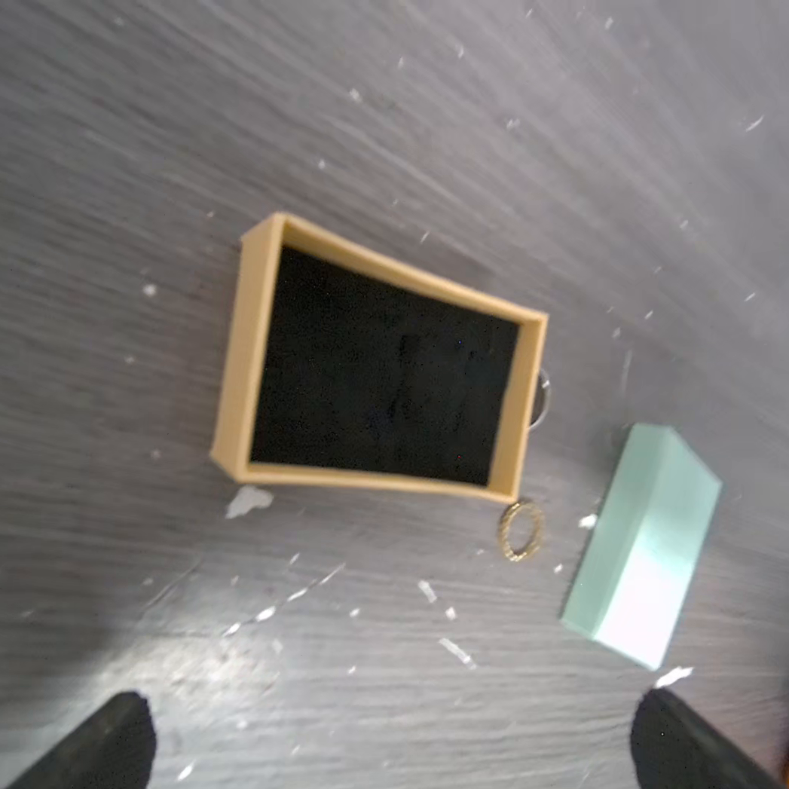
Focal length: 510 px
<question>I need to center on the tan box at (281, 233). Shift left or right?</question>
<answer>Left</answer>
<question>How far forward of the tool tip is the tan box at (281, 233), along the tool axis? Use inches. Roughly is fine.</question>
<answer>Approx. 2 in</answer>
